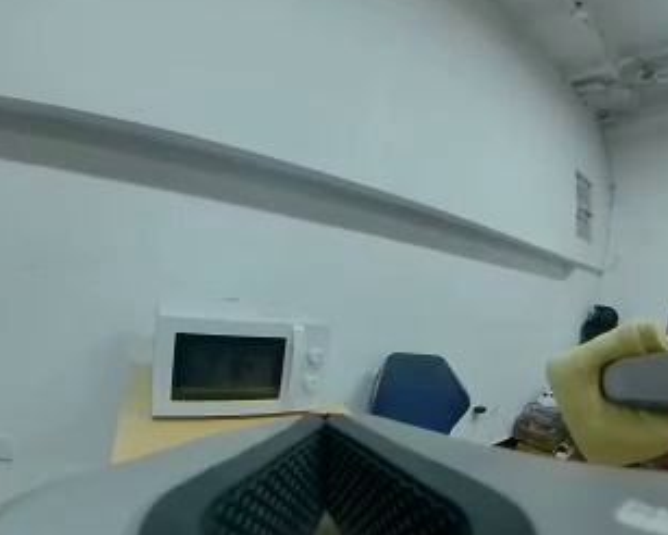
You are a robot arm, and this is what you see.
* **pixel (379, 359) / the microwave @ (236, 364) distance:** 0.93 m
* **pixel (566, 122) z-depth:** 2.47 m
* **depth reading for pixel (379, 359):** 1.55 m
* **the microwave @ (236, 364) range from camera:** 0.77 m
